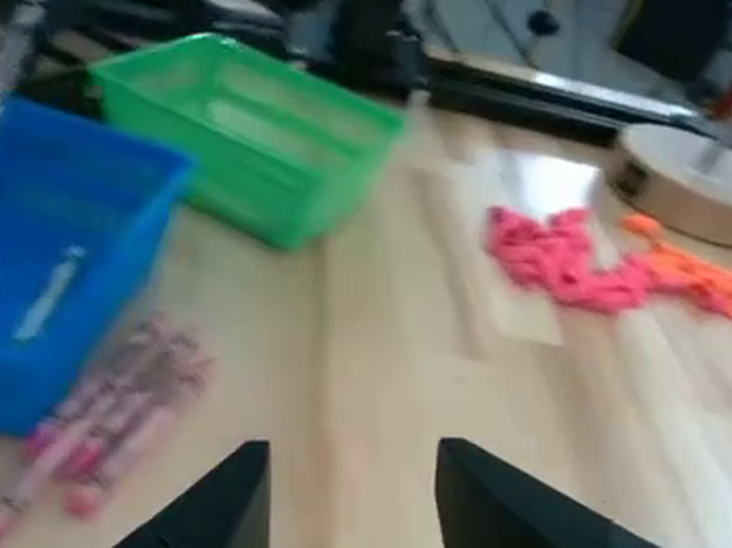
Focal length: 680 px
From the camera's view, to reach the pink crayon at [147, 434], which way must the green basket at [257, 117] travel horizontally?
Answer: Left.
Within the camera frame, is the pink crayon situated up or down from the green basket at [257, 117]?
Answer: Down.
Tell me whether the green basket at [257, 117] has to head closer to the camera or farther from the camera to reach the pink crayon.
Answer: Closer.
